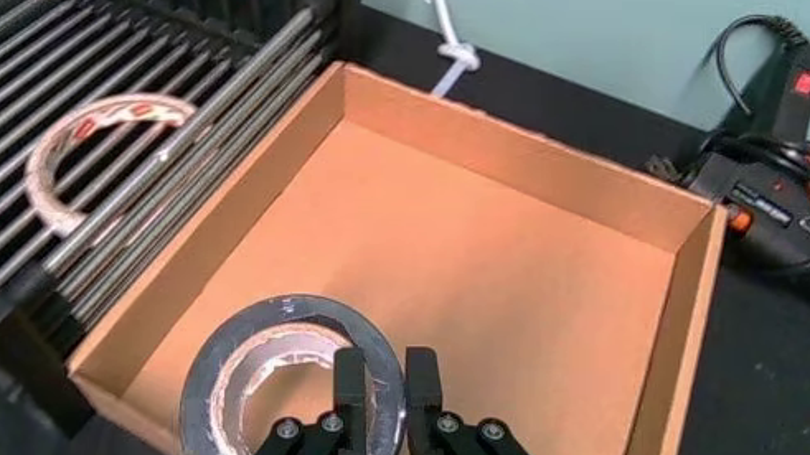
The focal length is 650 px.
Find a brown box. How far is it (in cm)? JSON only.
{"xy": [553, 271], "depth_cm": 30.4}
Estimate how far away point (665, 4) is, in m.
0.34
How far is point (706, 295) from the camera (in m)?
0.25
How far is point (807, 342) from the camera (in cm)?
28.1
